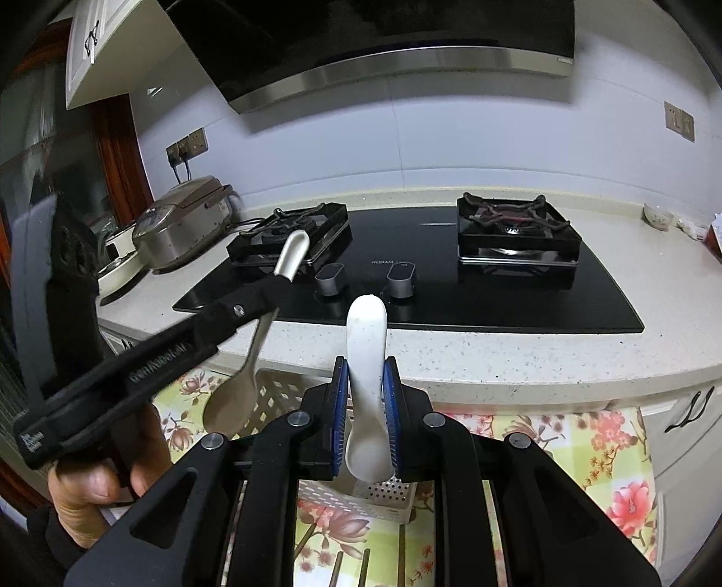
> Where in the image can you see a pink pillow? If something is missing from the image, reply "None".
None
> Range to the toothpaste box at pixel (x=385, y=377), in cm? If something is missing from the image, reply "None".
None
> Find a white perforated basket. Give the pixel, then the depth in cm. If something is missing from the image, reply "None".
(x=289, y=398), 24.0 centimeters
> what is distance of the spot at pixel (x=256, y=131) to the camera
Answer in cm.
72.9
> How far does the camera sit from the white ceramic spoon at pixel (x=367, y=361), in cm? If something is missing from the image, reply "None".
11.3
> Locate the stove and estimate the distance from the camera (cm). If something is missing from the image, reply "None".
(x=451, y=280), 38.5 centimeters
